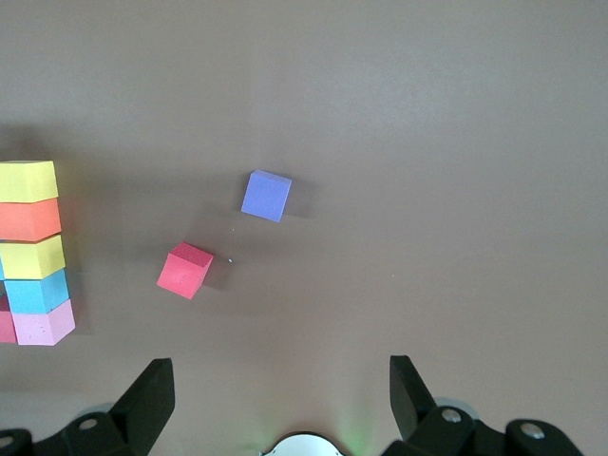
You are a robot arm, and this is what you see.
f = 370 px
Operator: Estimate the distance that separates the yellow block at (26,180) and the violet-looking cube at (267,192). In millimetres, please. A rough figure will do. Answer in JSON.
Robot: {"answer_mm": 368}
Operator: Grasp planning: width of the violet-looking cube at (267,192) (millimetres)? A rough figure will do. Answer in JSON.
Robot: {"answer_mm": 61}
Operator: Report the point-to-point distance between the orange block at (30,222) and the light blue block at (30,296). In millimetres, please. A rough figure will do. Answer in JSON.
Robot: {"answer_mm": 127}
